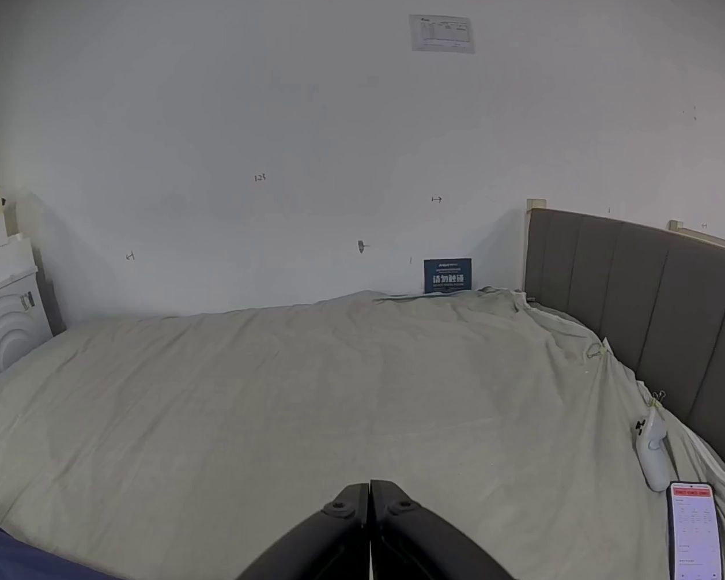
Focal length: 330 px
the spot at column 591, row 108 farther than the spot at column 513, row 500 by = 66.1 centimetres.
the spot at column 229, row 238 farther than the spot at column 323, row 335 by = 33.1 centimetres.
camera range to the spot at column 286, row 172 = 109.4 centimetres.
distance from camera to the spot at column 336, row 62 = 98.4 centimetres.
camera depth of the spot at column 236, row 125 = 104.8 centimetres.
